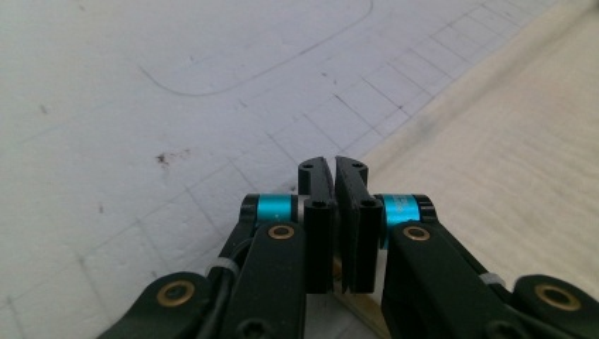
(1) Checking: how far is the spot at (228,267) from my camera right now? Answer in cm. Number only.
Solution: 6.6
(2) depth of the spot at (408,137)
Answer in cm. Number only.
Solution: 13.7
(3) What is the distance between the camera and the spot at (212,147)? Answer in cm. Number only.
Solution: 12.6
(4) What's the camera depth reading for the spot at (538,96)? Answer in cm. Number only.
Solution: 15.9
